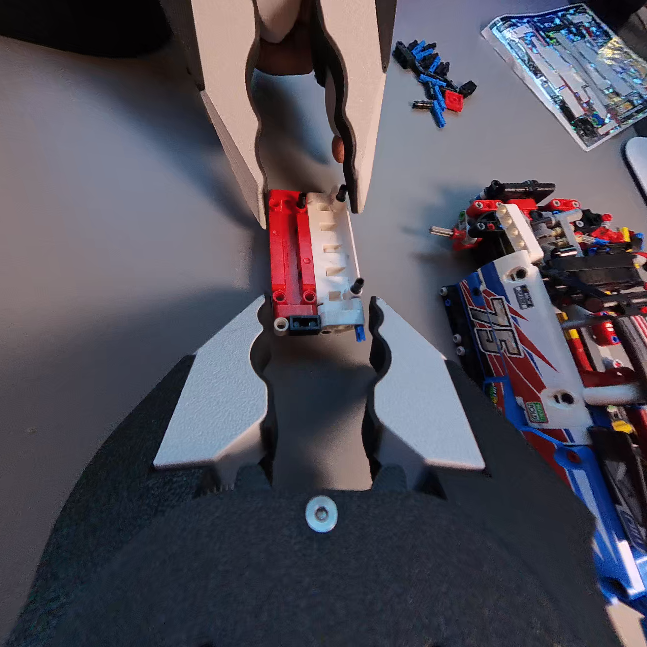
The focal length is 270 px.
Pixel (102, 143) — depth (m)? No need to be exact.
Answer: 0.17 m.
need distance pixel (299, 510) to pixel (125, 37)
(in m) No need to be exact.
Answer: About 0.29 m, straight-line.
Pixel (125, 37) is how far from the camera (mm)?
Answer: It's roughly 180 mm from the lens.
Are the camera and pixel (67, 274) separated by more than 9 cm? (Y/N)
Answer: Y
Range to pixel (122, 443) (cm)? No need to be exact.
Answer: Estimated at 7 cm.
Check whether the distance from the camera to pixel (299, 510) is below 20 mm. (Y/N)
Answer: N
